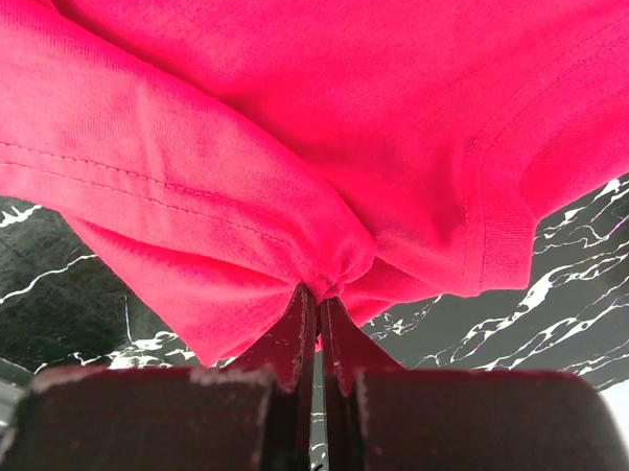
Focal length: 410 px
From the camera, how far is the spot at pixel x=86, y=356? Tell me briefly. Somewhere near 194 mm.
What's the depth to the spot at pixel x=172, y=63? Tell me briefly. The spot at pixel x=172, y=63 sits about 119 mm away.
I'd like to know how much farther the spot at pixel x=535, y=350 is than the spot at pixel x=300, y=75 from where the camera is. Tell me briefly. About 140 mm.
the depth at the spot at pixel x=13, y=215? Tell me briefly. The camera is 142 mm from the spot at pixel x=13, y=215.
